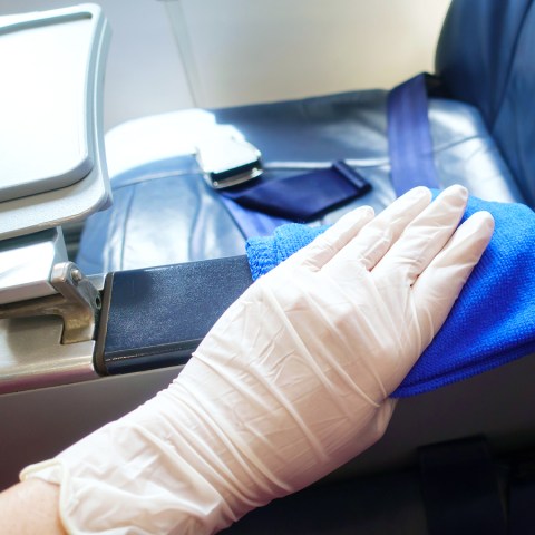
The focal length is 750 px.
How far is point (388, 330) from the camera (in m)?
0.395
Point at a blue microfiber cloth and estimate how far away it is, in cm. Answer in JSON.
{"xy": [487, 301], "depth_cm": 39.7}
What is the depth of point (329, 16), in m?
0.742
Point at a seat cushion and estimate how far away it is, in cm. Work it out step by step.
Position in the image: (288, 147)
Opposite edges: (87, 221), (485, 127)
Size in the image = √((485 − 87)² + (221 − 127)²) = 409 px
Real size ≈ 35.0 cm
Depth = focal length × real size ÷ size in the image = 750 × 35.0 ÷ 409 = 64.2 cm
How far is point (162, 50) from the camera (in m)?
0.749
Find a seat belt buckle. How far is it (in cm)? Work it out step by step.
Position in the image: (227, 161)
Opposite edges: (195, 154), (262, 167)
Size in the image = √((262 − 195)² + (167 − 154)²) = 68 px
Real size ≈ 5.7 cm
Depth = focal length × real size ÷ size in the image = 750 × 5.7 ÷ 68 = 62.9 cm
